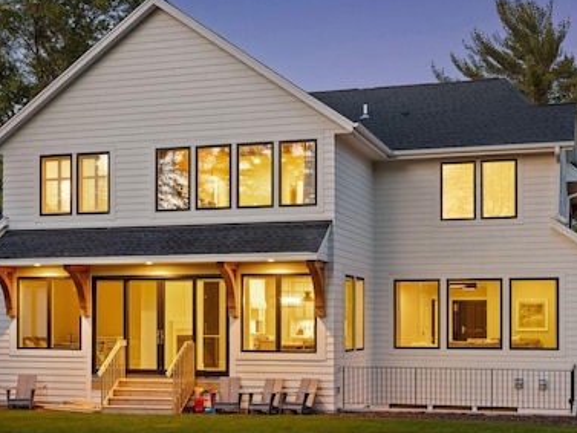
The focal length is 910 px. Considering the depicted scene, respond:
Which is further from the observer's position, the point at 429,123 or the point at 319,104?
the point at 429,123

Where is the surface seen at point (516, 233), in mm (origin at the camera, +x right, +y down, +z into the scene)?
(5207, 386, 20813)

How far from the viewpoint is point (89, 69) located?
2093 cm

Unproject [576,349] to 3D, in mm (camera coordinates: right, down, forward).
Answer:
(6397, 2961, 20181)

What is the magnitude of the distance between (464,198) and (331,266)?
14.2 ft

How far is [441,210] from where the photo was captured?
70.1 feet

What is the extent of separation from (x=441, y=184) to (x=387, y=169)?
1.36 m

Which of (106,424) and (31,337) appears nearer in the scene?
(106,424)

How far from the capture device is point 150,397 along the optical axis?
19456mm

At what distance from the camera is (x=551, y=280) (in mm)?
20558

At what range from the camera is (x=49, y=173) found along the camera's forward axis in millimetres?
21260

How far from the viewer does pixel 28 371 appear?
2082 cm

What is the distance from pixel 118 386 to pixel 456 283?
8.04 meters

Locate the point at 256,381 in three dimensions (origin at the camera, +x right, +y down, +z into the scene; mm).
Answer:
(-680, 3500, 19212)

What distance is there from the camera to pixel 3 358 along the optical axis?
2109 cm

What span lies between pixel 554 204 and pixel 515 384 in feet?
13.6

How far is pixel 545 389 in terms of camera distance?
2003cm

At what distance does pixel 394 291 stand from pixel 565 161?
531 cm

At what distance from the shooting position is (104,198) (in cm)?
2078

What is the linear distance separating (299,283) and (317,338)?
1256mm
